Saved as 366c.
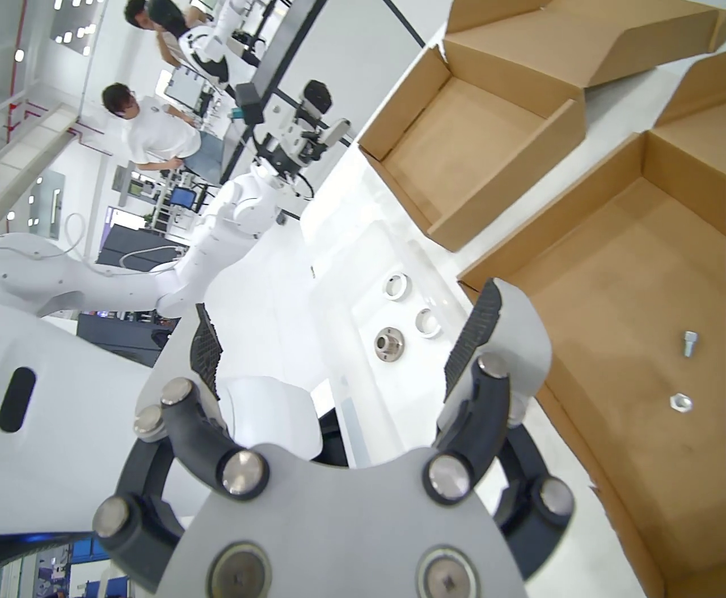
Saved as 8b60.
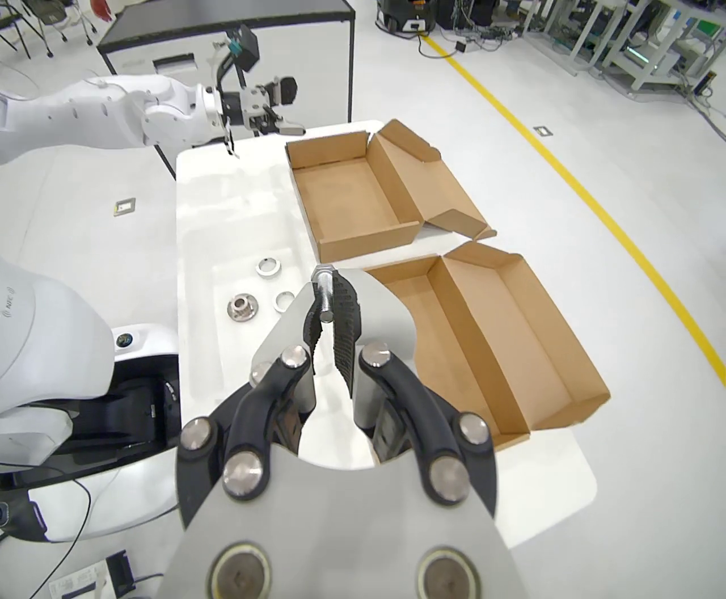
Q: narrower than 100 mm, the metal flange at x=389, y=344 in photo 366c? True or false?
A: true
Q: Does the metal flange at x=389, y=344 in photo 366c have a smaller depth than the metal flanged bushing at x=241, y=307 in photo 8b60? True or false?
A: true
